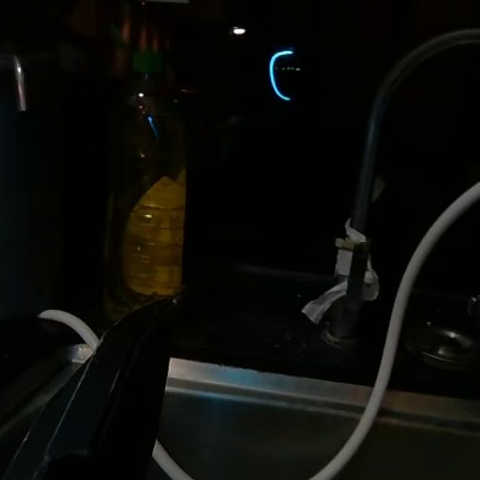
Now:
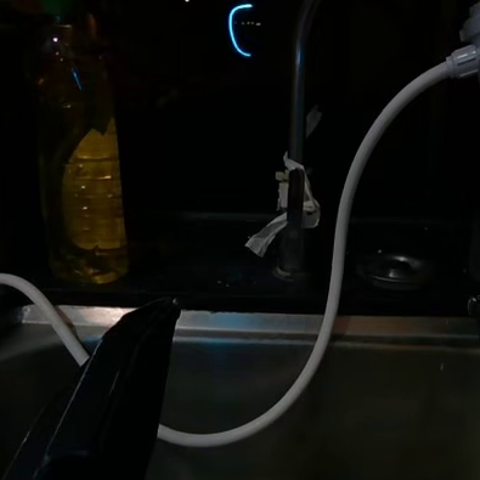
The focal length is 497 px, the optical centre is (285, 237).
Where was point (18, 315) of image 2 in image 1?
[69, 354]
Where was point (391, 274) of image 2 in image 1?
[441, 351]
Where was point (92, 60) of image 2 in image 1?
[173, 116]
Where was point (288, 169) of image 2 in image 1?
[350, 239]
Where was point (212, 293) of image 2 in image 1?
[260, 352]
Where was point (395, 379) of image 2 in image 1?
[439, 463]
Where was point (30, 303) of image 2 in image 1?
[82, 342]
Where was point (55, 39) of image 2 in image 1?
[140, 94]
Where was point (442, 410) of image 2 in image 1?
out of view
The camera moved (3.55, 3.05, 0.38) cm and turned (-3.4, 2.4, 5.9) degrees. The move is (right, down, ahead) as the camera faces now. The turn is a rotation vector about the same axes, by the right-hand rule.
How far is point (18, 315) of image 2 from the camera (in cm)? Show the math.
Match in image 1: (69, 354)
Lens distortion: small
Without the rotation = (69, 354) rotated by (3.4, -2.4, -5.9) degrees = (59, 348)
Parallax in x = 59 - 18 = 41 px
Pixels from centre = 59 - 285 = -226 px
Depth = (focal length × move right - pixels from centre × move ahead) / parallax = (497 × 3.55 - (-226) × 0.38) / 41 = (1764.35 - (-85.88)) / 41 = 1850.23 / 41 = 45.1 cm
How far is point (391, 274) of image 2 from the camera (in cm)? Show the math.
Match in image 1: (441, 351)
Lens distortion: small
Without the rotation = (441, 351) rotated by (3.4, -2.4, -5.9) degrees = (426, 304)
Parallax in x = 426 - 391 = 35 px
Pixels from centre = 426 - 285 = 141 px
Depth = (focal length × move right - pixels from centre × move ahead) / parallax = (497 × 3.55 - 141 × 0.38) / 35 = (1764.35 - 53.58) / 35 = 1710.77 / 35 = 48.9 cm
